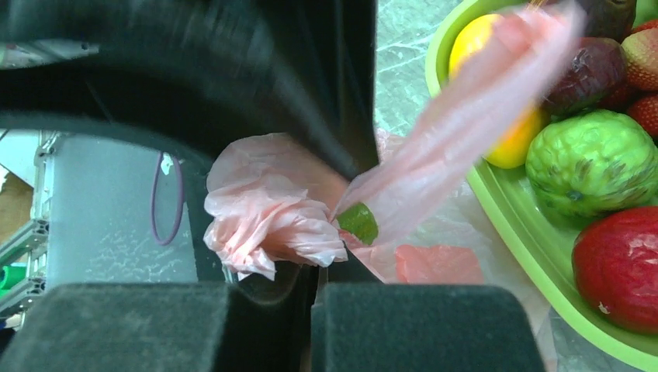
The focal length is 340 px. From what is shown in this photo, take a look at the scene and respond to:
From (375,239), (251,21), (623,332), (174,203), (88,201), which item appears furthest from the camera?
(88,201)

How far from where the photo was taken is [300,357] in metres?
0.064

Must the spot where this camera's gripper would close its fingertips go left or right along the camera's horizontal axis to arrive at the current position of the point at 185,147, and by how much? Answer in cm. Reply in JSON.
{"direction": "left", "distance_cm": 4.6}

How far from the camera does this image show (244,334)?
38mm

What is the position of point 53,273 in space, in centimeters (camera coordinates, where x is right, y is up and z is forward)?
(-51.5, -16.2, 60.8)

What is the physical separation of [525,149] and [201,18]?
0.836 ft

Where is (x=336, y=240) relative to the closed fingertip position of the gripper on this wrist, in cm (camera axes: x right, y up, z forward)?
(0.6, 0.2, -4.9)

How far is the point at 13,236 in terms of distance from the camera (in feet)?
2.176

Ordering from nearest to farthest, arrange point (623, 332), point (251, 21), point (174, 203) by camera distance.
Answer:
point (251, 21), point (623, 332), point (174, 203)

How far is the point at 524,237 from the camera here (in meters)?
0.220

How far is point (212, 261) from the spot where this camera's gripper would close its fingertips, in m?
0.320

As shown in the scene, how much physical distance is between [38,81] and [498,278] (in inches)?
11.73

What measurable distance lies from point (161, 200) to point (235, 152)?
0.455 m

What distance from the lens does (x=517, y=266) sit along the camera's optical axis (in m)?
0.267

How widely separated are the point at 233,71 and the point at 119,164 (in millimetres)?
632

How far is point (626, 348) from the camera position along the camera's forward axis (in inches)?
6.62

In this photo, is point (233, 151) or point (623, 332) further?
point (623, 332)

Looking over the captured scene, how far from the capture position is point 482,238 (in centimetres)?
28.5

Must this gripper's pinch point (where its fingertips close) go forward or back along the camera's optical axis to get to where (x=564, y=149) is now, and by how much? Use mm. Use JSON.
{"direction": "forward", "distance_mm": 62}

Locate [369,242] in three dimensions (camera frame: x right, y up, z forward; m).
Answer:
(0.012, -0.020, 0.119)

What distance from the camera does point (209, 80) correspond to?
72 mm

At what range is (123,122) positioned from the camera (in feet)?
0.323

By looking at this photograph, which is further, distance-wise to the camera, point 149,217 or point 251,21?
point 149,217

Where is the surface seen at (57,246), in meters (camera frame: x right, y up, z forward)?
(-0.521, -0.116, 0.626)

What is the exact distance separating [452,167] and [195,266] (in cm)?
40.1

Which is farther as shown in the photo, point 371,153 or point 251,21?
point 371,153

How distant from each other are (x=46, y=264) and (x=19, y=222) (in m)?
0.628
